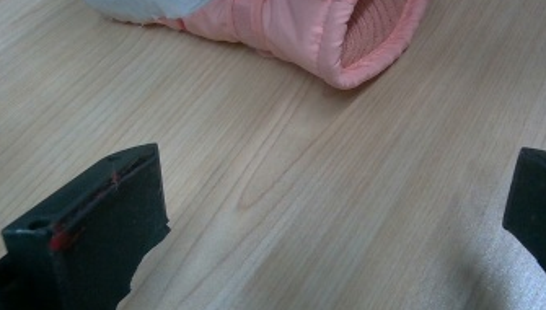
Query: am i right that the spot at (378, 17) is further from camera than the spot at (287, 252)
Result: yes
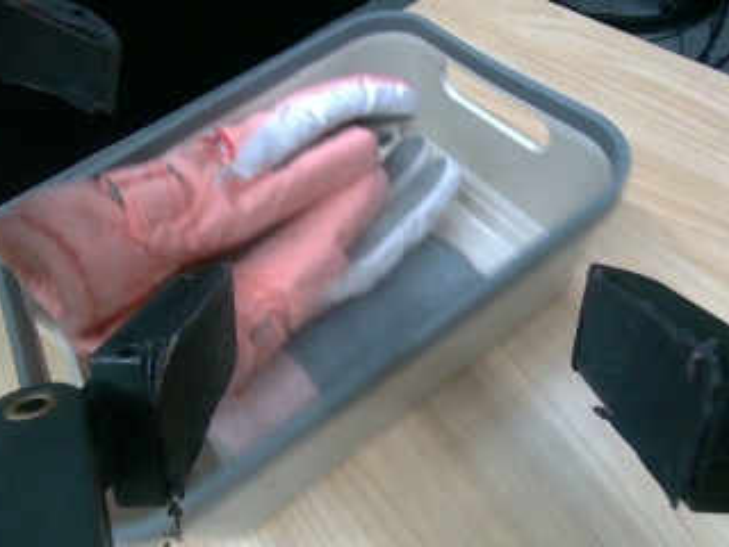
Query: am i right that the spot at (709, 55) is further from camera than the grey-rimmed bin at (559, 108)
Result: yes
